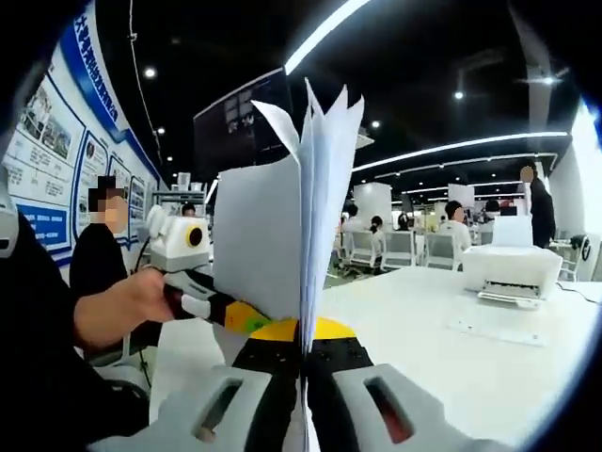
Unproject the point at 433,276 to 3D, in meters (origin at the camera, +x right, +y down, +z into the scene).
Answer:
(0.594, 0.214, 0.734)

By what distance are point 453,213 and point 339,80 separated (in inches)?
88.74

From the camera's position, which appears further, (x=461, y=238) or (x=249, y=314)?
(x=461, y=238)

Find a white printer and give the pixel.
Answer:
(513, 268)

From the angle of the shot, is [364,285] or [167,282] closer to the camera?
[167,282]

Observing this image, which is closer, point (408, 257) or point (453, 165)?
point (408, 257)

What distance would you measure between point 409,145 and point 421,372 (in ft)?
14.451

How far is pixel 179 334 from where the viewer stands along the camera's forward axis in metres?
0.326

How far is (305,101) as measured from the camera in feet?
8.305

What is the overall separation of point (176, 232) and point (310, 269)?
184 millimetres

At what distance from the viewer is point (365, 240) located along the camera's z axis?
9.947ft

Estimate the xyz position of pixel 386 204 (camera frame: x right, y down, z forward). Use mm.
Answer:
(2748, -785, 6008)

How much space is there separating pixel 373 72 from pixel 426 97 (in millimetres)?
956

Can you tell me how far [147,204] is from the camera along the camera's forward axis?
3.401 m

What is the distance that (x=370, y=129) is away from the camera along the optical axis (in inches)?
121.87

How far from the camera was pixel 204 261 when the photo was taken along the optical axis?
232 millimetres

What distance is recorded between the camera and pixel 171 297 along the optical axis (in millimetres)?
183

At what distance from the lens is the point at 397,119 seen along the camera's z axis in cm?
272.1

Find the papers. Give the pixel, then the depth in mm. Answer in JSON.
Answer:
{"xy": [315, 207], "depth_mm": 84}
